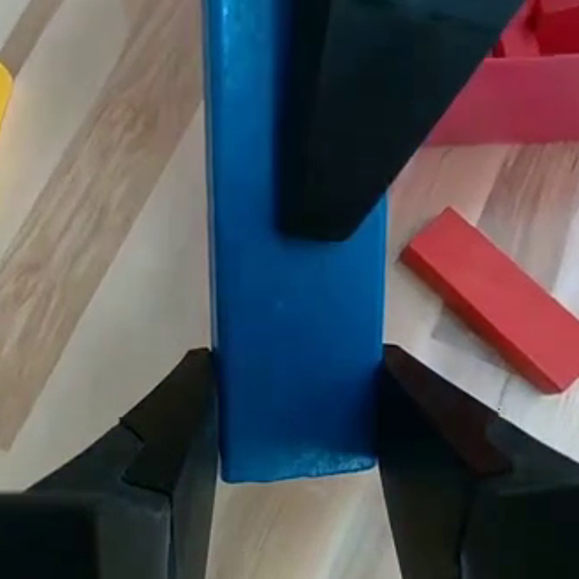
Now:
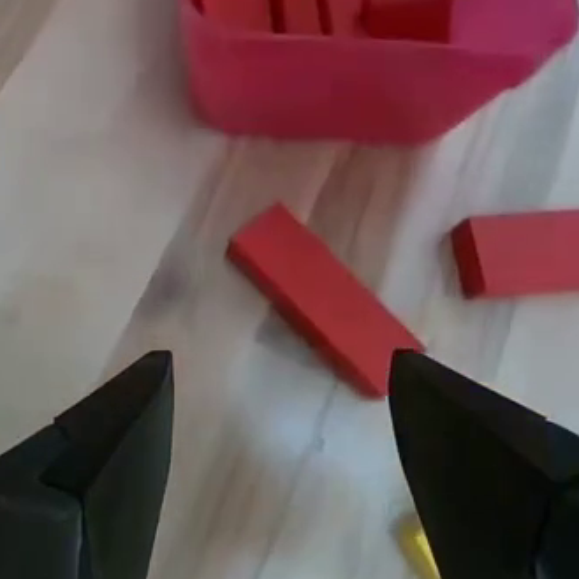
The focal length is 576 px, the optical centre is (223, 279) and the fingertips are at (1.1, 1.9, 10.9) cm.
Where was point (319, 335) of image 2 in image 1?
[494, 331]
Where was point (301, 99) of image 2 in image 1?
[473, 111]
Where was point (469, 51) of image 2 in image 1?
out of view
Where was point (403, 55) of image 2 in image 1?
out of view
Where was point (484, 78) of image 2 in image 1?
out of view
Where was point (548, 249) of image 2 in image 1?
out of view
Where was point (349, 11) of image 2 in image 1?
[520, 19]
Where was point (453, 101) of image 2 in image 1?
out of view
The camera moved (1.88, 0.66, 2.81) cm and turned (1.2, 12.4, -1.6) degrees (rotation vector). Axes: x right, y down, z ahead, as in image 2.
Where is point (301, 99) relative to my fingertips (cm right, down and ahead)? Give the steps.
In image 1: (473, 111)
Lens distortion: small
Without the rotation = (473, 111) rotated by (-1.2, -12.4, 1.6) degrees = (339, 139)
Disparity in y = 139 - 99 = 40 px
Pixels from centre = 139 - 279 = -140 px
Depth = (focal length × move down - pixels from centre × move ahead) / disparity = (576 × 0.66 - (-140) × 2.81) / 40 = (380.16 - (-393.4)) / 40 = 773.56 / 40 = 19.3 cm
Right of the camera = (x - centre x) × depth / focal length = (301 - 223) × 19.3 / 576 = 2.6 cm
Down from the camera = (y - centre y) × depth / focal length = (99 - 279) × 19.3 / 576 = -6.0 cm
From the fingertips = (right, down, depth) - fingertips = (2.6, -6.0, 19.3) - (1.1, 1.9, 10.9) = (1.5, -7.9, 8.4) cm
Between the fingers? no
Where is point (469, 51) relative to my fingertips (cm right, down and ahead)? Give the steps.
In image 1: out of view, so can't triangulate
Depth by eye ≈ 17.2 cm
Right of the camera = (x - centre x) × depth / focal length = (469 - 223) × 17.2 / 576 = 7.3 cm
Down from the camera = (y - centre y) × depth / focal length = (51 - 279) × 17.2 / 576 = -6.8 cm
From the fingertips = (right, down, depth) - fingertips = (7.3, -6.8, 17.2) - (1.1, 1.9, 10.9) = (6.2, -8.7, 6.3) cm
Between the fingers? no
